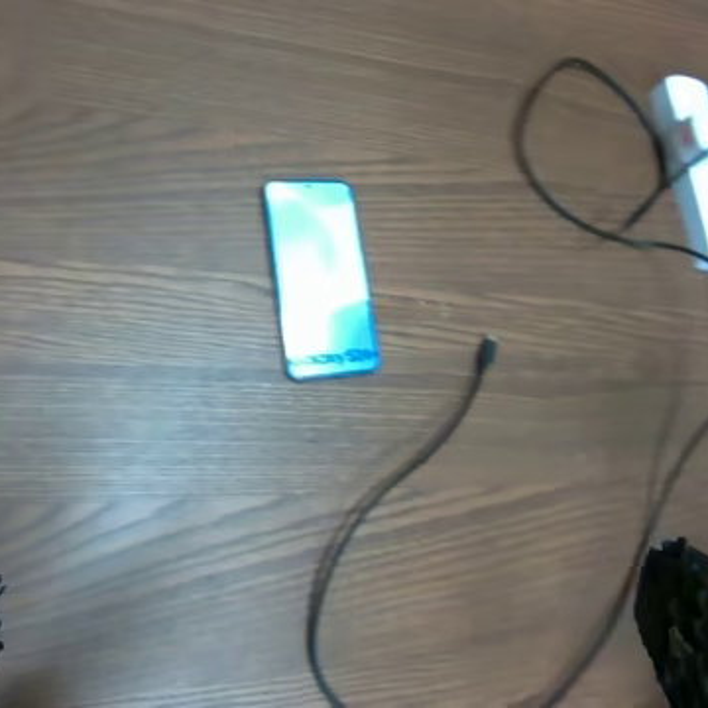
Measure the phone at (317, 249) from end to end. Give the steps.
Actual span ≈ 15.4 cm
Edge pixels: (309, 182), (334, 375)
Apparent span = sqrt((334 - 309)^2 + (375 - 182)^2) = 195 px
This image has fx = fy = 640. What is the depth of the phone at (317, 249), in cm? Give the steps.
Distance = focal length * actual span / apparent span = 640 * 15.4 / 195 = 50.5 cm
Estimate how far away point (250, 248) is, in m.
0.488
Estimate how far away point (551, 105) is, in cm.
62.7
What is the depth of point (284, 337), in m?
0.476
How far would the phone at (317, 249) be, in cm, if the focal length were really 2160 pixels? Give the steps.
Distance = focal length * actual span / apparent span = 2160 * 15.4 / 195 = 170.6 cm
